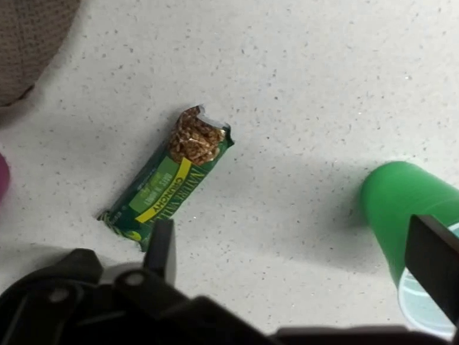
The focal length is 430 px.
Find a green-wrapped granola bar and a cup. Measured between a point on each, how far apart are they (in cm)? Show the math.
Green-wrapped granola bar: at (171, 178), depth ~ 32.8 cm
Cup: at (419, 196), depth ~ 30.3 cm
Difference across the image ~ 17.6 cm
Depth difference = 32.8 - 30.3 = 2.5 cm
Total distance = sqrt(difference across the image**2 + depth difference**2) = sqrt(17.6**2 + 2.5**2) = 17.8 cm
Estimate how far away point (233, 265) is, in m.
0.399
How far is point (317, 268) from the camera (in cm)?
40.5
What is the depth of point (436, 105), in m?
0.339
